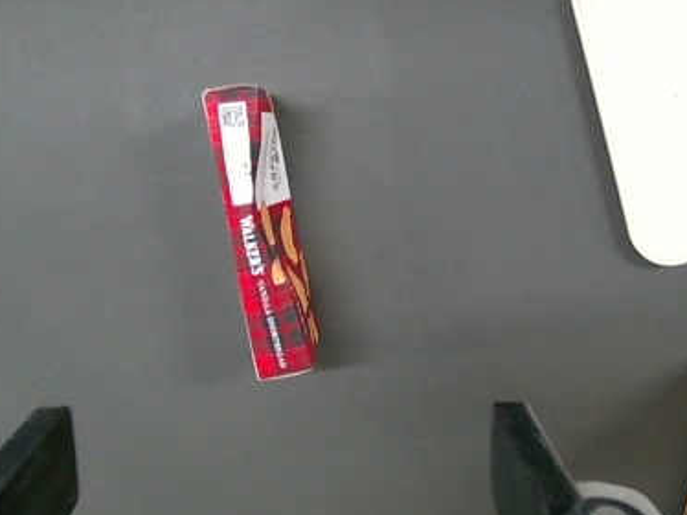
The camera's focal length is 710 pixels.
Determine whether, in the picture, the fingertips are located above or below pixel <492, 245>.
below
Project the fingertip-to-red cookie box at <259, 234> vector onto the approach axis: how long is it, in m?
0.34 metres
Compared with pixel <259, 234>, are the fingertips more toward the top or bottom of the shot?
bottom
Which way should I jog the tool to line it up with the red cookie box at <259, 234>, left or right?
left
